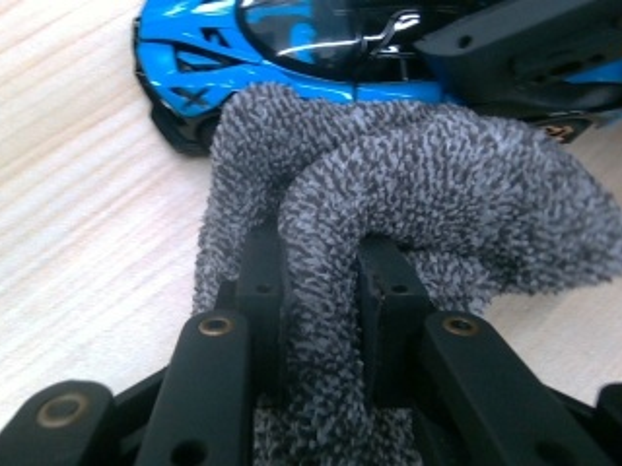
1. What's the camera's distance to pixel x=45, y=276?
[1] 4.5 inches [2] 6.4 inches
[1] 4.5 inches
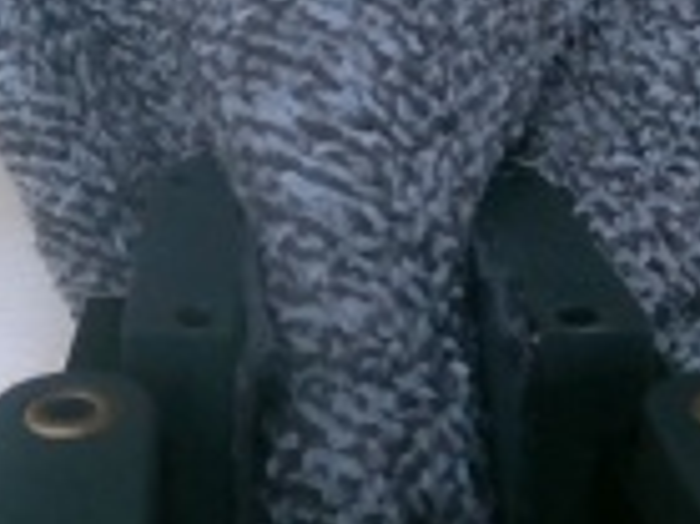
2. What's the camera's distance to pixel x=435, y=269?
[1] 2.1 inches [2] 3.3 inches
[2] 3.3 inches
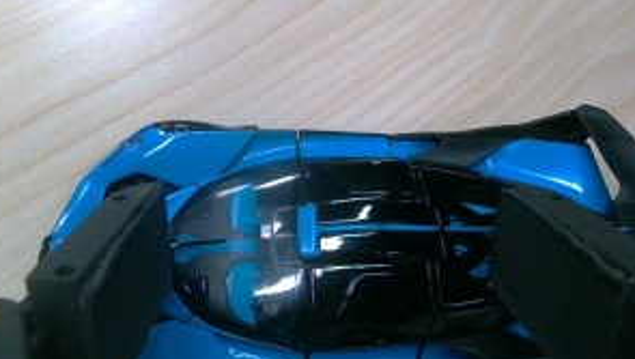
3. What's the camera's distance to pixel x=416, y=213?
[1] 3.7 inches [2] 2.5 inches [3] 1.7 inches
[1] 3.7 inches
